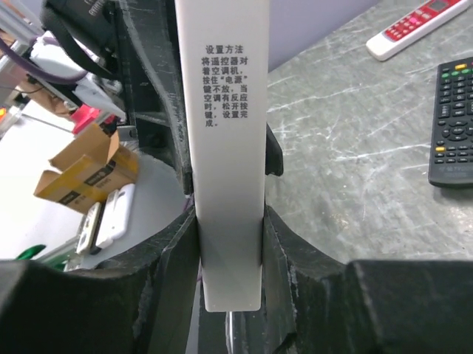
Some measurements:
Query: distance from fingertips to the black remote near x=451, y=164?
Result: About 25.7 centimeters
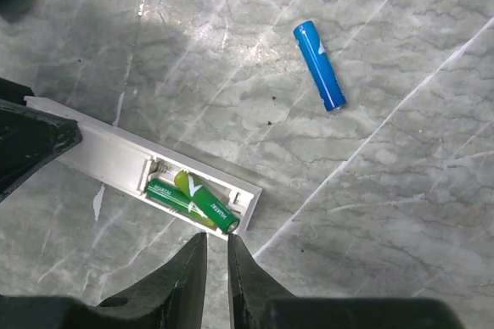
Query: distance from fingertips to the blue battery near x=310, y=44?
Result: About 10.2 centimeters
